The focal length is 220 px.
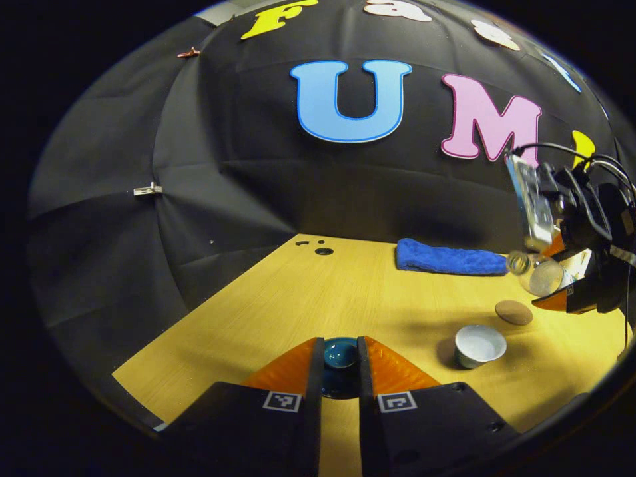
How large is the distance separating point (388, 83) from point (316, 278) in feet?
2.08

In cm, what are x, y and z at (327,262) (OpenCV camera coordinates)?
(2.5, 7.5, 60.5)

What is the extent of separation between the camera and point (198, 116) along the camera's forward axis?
0.55 m

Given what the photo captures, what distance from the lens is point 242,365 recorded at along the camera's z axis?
23.7 centimetres

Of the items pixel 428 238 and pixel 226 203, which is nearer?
pixel 428 238

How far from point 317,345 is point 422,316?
30.9 cm

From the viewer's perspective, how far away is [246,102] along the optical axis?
542 millimetres

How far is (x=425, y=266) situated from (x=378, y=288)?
16.5 centimetres

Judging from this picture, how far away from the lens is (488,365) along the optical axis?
18.5 centimetres

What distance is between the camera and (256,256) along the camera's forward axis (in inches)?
32.51

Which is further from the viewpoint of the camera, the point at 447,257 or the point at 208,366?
the point at 447,257

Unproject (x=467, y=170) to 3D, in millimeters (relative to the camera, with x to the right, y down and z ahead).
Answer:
(430, -234, 491)

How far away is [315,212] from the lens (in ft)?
2.43

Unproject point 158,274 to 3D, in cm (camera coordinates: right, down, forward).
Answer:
(-52.5, 12.7, 55.3)

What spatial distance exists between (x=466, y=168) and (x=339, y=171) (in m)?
0.39

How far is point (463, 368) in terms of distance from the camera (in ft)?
0.65

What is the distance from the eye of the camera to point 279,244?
0.84 metres

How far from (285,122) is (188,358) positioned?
688mm

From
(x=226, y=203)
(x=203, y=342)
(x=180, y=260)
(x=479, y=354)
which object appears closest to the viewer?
(x=479, y=354)

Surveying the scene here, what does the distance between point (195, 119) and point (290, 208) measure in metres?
0.54

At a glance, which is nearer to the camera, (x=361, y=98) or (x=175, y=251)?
(x=361, y=98)

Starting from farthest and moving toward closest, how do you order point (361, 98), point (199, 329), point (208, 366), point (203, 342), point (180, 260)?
1. point (180, 260)
2. point (361, 98)
3. point (199, 329)
4. point (203, 342)
5. point (208, 366)

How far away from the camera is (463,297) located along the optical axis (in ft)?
1.27
